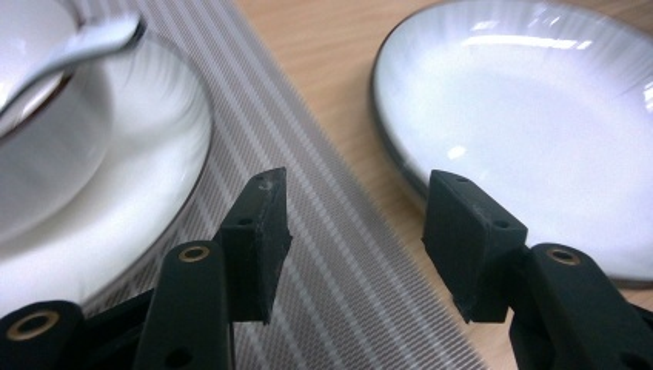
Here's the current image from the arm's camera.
Locate the placemat with one point.
Answer:
(x=331, y=255)
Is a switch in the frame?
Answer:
No
